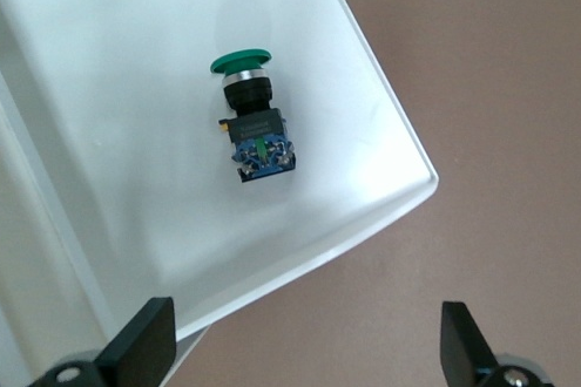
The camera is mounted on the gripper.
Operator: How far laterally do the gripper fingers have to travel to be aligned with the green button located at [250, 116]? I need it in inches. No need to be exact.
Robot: left by 2 inches
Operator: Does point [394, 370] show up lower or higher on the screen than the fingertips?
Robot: lower
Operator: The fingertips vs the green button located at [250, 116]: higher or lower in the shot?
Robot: lower
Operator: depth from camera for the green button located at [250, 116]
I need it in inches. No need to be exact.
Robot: 11 inches
